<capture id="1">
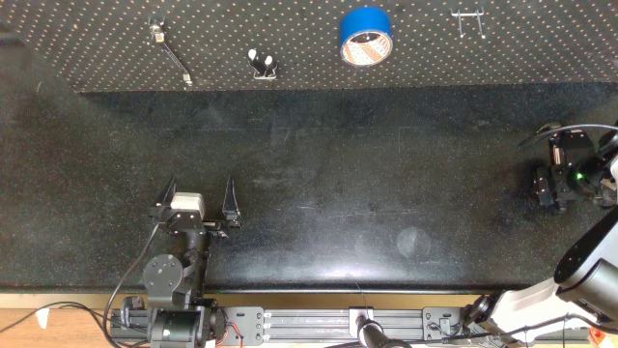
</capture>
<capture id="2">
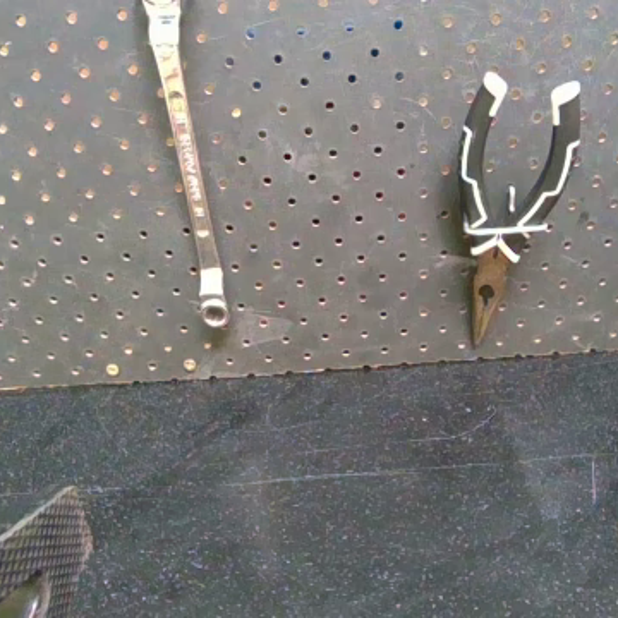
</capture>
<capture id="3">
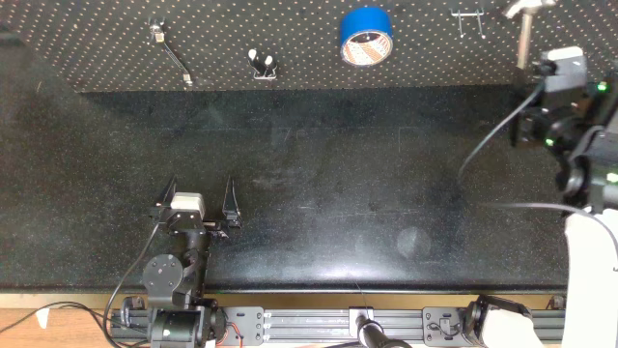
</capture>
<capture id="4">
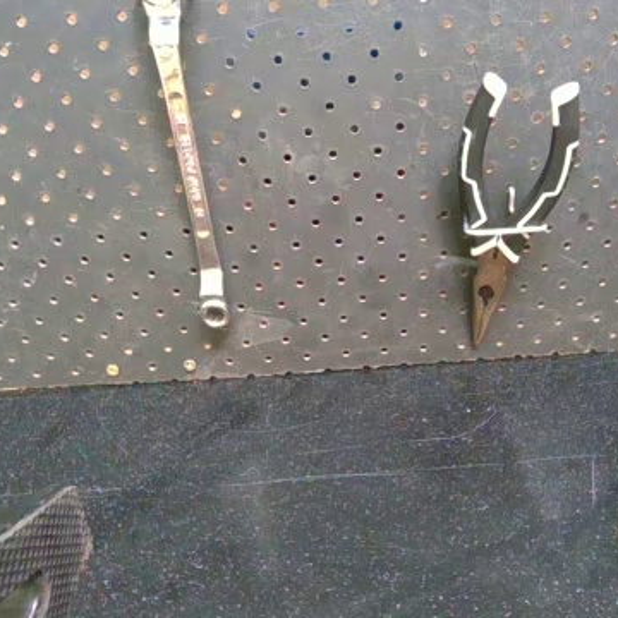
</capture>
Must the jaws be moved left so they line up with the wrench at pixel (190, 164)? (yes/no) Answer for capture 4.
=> Yes
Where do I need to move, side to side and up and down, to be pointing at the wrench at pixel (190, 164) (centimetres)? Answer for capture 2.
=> Left by 9.9 centimetres, up by 0.9 centimetres
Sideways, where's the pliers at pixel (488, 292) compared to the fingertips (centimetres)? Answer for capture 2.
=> Right by 7.7 centimetres
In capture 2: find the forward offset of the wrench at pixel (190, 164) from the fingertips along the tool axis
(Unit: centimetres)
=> 23.6 centimetres
